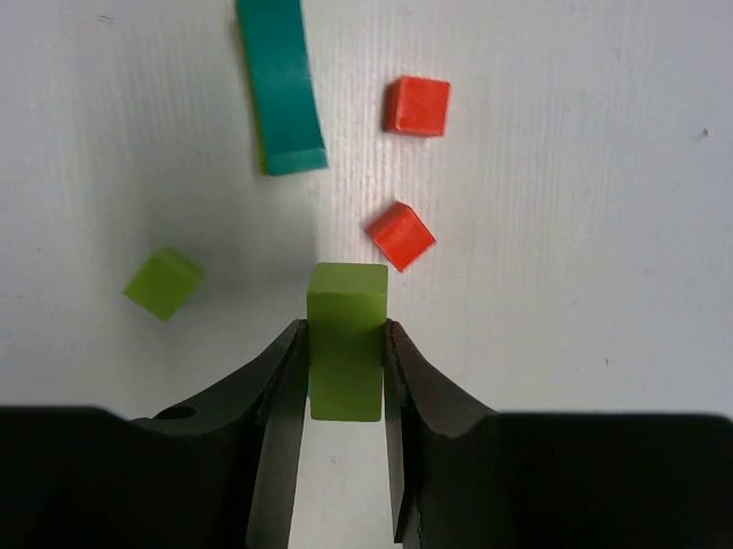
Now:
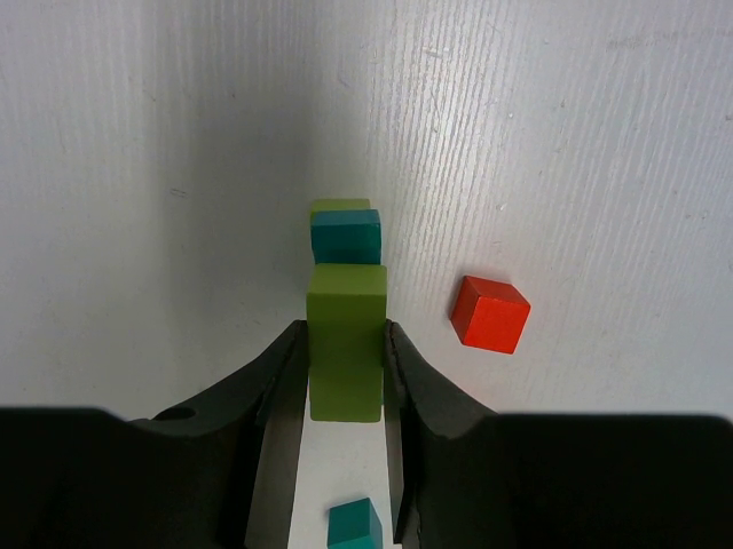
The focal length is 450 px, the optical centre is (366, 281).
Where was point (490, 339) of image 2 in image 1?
[419, 120]
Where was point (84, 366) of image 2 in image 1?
[24, 227]
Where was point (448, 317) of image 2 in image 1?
[380, 127]
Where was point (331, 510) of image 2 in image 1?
hidden
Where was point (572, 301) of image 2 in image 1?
[488, 99]
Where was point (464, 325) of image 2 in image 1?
[393, 114]
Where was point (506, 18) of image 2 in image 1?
out of view
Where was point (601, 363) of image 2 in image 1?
[528, 162]
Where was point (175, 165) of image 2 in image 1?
out of view
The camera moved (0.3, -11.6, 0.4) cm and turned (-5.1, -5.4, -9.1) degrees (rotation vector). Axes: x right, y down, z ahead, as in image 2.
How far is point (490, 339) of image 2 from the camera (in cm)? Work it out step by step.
Same point in image 1: (419, 120)
Lens distortion: small
Corrected for the turn = (419, 120) rotated by (5.1, 5.4, 9.1) degrees = (495, 84)
Parallax in y = 84 − 339 = -255 px
Pixels from centre = 84 − 281 = -197 px
Depth = (focal length × move down − pixels from centre × move ahead) ÷ parallax = (450 × (-11.6) − (-197) × 0.4) ÷ (-255) = (-5220 − (-78.8)) ÷ (-255) = -5141.2 ÷ (-255) = 20.2 cm
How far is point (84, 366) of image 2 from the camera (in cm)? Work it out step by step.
Same point in image 1: (24, 227)
Lens distortion: small
Corrected for the turn = (24, 227) rotated by (5.1, 5.4, 9.1) degrees = (96, 142)
Parallax in y = 142 − 366 = -224 px
Pixels from centre = 142 − 281 = -139 px
Depth = (focal length × move down − pixels from centre × move ahead) ÷ parallax = (450 × (-11.6) − (-139) × 0.4) ÷ (-224) = (-5220 − (-55.6)) ÷ (-224) = -5164.4 ÷ (-224) = 23.1 cm
